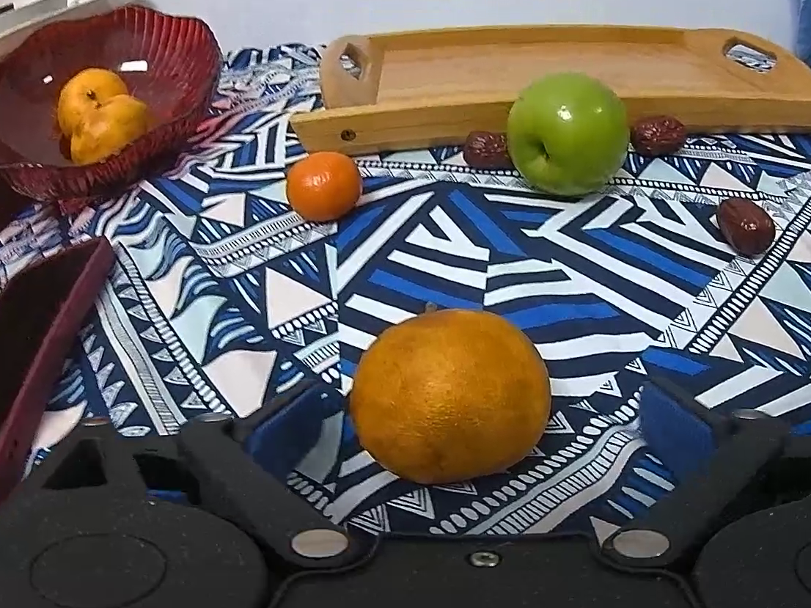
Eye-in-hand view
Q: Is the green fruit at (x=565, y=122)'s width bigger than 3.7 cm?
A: yes
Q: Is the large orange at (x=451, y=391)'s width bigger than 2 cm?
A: yes
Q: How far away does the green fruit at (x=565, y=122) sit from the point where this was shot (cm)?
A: Roughly 22.6 cm.
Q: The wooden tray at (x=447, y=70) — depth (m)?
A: Looks like 0.415 m.
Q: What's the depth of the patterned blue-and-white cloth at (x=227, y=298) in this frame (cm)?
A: It's roughly 20.3 cm from the lens.
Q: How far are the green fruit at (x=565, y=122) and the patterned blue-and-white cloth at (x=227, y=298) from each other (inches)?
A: I get 6.2 in.
